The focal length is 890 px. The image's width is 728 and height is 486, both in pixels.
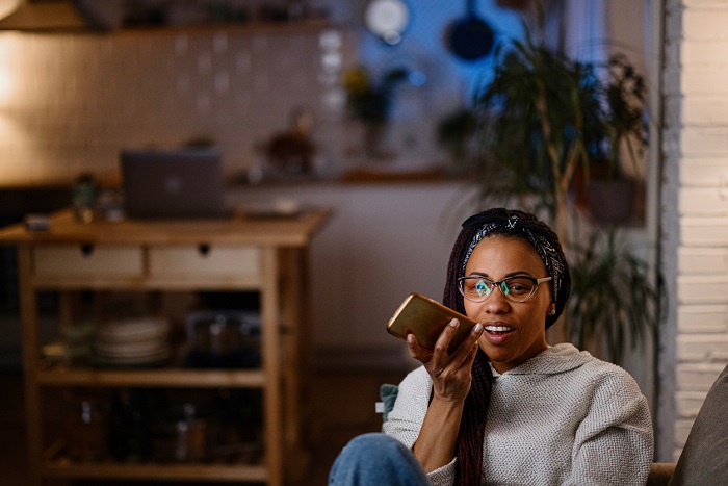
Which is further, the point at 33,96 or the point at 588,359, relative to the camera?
the point at 33,96

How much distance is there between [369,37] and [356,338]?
201cm

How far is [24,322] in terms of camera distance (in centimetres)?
317

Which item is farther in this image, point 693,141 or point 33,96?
point 33,96

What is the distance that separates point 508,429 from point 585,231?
2.25 meters

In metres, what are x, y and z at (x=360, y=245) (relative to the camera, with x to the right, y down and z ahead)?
(-0.02, 0.01, 4.75)

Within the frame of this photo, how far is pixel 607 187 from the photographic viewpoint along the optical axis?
326 centimetres

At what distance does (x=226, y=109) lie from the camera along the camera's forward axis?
5789mm

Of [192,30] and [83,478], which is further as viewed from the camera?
[192,30]

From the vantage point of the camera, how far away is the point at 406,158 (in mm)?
5730

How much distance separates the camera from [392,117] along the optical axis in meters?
5.72

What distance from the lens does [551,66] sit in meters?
2.76

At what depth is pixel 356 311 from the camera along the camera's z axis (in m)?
4.77

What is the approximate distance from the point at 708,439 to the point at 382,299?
3259 millimetres

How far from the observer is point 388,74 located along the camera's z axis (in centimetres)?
554

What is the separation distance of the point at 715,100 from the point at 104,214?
2.33 metres

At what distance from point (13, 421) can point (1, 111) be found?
2623 mm

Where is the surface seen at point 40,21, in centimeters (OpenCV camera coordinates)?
(-158, -108, 434)

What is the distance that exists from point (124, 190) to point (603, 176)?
1.87 metres

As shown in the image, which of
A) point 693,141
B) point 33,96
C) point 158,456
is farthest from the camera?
point 33,96

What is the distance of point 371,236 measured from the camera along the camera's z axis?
187 inches

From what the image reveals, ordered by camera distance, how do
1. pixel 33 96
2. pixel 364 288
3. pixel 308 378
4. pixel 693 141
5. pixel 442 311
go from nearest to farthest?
pixel 442 311, pixel 693 141, pixel 308 378, pixel 364 288, pixel 33 96

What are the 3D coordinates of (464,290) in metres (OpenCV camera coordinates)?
(0.18, 0.09, 1.58)
